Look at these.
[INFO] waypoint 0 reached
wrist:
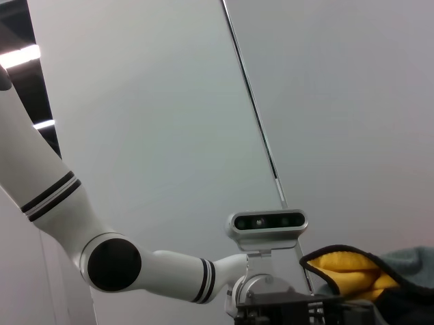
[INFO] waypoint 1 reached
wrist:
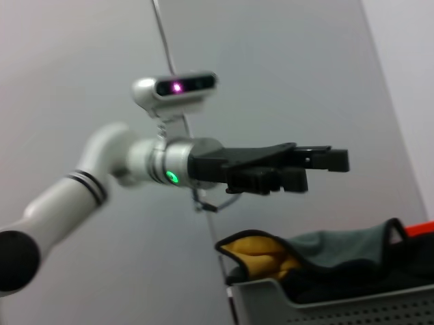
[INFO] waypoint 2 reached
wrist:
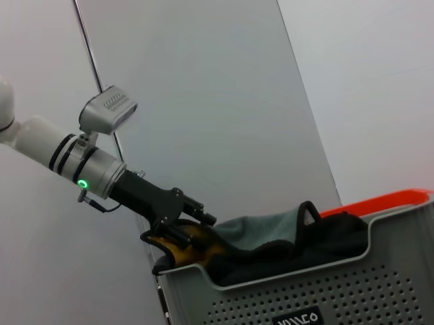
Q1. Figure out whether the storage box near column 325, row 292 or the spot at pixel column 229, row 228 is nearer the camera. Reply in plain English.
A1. The storage box near column 325, row 292, by the look of it.

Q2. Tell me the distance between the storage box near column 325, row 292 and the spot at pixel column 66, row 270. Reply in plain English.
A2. I'd say 38.5 cm.

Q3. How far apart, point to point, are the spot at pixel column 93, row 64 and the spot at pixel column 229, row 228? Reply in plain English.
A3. My estimate is 37.4 cm.

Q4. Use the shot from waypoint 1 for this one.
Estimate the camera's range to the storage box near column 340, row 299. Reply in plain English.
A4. It's 44.6 cm away.

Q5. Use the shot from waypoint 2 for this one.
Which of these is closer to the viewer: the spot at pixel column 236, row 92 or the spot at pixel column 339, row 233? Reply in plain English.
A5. Looks like the spot at pixel column 339, row 233.

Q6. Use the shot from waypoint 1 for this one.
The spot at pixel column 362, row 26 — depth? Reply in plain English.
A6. I'd say 79.7 cm.

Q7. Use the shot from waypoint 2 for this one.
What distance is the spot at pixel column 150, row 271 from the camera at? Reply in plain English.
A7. Somewhere near 66.8 cm.

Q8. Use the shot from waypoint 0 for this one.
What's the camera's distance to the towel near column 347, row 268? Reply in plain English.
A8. About 49.4 cm.

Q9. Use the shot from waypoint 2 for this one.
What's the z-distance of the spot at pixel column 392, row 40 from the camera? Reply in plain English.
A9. About 64.4 cm from the camera.

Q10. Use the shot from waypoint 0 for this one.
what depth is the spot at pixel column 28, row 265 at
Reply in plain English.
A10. About 105.7 cm.

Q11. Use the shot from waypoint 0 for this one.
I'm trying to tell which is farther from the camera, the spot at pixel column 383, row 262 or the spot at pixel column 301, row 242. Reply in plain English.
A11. My answer is the spot at pixel column 301, row 242.

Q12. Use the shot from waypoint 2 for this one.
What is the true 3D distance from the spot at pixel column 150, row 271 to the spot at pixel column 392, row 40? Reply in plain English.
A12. Around 52.5 cm, point to point.

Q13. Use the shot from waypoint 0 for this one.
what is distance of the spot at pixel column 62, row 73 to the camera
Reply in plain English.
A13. Depth: 73.7 cm.

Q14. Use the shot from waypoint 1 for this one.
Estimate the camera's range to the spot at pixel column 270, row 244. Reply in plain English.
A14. That's 53.0 cm.

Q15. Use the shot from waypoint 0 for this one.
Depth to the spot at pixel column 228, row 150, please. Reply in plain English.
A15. Roughly 68.7 cm from the viewpoint.

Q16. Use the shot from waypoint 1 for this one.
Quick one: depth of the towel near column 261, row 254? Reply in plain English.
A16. Roughly 53.0 cm from the viewpoint.

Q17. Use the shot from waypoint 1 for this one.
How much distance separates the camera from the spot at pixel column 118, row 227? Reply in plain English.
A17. It's 65.3 cm away.

